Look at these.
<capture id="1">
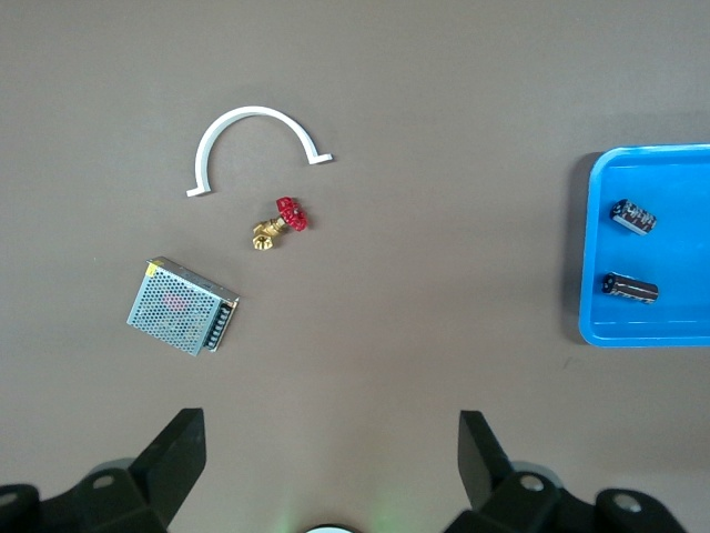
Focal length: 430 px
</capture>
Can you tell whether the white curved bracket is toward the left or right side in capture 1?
Left

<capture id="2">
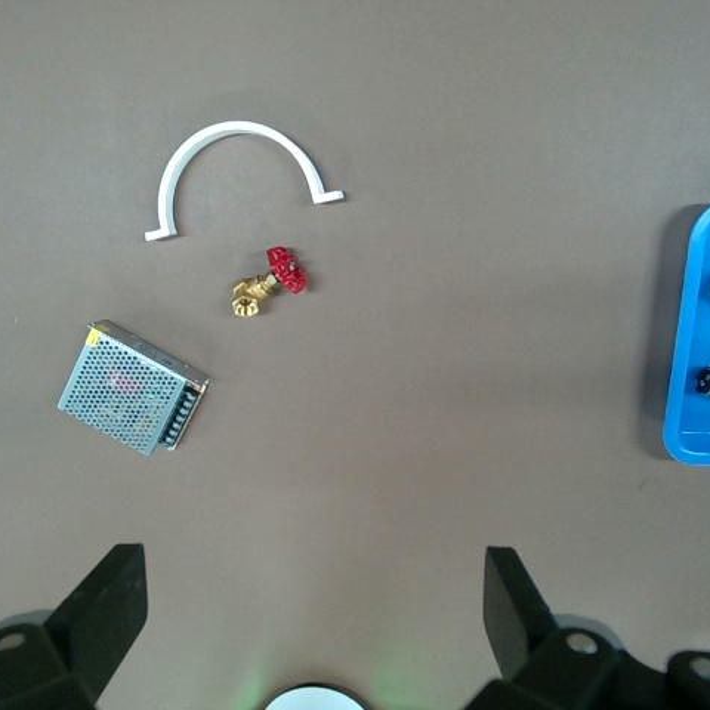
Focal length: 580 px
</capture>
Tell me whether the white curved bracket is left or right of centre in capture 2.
Left

